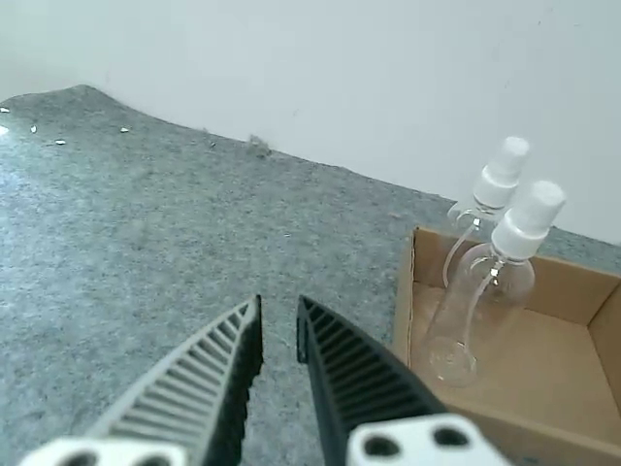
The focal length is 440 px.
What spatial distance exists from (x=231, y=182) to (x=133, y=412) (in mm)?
383

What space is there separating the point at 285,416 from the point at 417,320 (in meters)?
0.13

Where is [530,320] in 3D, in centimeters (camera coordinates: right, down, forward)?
(17.5, 6.8, 34.8)

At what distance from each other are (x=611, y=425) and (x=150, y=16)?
0.55m

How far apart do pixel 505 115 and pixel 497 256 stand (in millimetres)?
242

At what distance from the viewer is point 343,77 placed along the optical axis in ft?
1.47

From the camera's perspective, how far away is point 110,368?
26.7 centimetres

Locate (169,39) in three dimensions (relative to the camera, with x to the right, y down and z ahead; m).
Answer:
(-0.153, -0.214, 0.481)

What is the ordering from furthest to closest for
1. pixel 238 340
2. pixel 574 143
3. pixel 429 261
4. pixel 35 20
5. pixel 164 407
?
1. pixel 35 20
2. pixel 574 143
3. pixel 429 261
4. pixel 238 340
5. pixel 164 407

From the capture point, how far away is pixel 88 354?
0.27 meters

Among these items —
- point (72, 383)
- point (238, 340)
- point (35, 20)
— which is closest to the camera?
point (238, 340)

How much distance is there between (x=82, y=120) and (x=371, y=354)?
507mm

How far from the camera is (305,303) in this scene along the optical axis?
0.13 meters

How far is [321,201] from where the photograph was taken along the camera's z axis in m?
0.45

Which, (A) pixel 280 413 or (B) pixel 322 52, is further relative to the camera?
(B) pixel 322 52

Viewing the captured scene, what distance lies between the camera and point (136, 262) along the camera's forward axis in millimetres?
342

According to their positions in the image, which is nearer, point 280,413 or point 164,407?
point 164,407

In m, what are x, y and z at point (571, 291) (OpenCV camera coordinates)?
(0.201, 0.044, 0.337)

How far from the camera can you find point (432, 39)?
0.41 meters

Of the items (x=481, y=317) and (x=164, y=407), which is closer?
(x=164, y=407)

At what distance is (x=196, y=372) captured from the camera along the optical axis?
95 millimetres

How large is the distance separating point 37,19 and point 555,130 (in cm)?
58.3

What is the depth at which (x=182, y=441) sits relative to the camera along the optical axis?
77 millimetres
